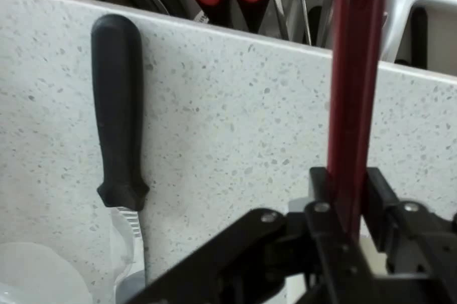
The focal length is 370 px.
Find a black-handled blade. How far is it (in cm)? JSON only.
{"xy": [118, 62], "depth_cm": 22.1}
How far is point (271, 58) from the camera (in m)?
0.233
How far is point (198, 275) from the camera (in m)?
0.094
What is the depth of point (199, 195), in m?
0.273
